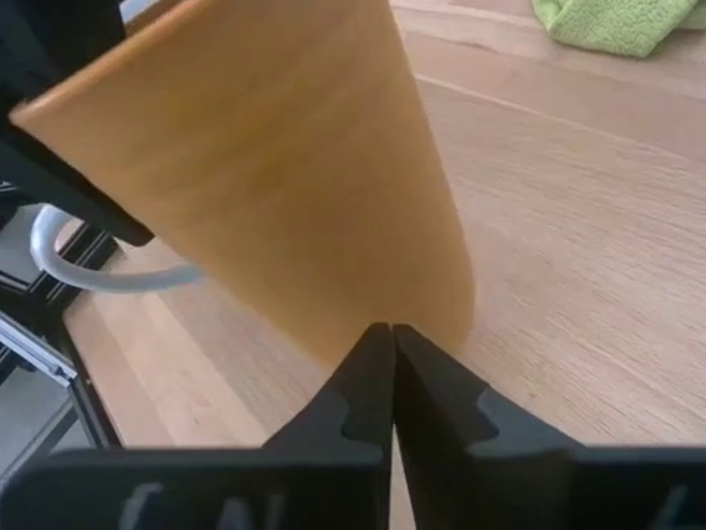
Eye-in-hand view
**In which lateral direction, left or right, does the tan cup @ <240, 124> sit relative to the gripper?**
Left.

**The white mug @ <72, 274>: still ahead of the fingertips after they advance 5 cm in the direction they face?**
Yep.

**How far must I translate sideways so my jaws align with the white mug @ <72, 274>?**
Left 13.1 cm.

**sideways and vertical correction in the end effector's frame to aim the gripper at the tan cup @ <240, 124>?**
Left 3.4 cm, up 4.8 cm.

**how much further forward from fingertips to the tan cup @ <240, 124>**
0.7 cm.

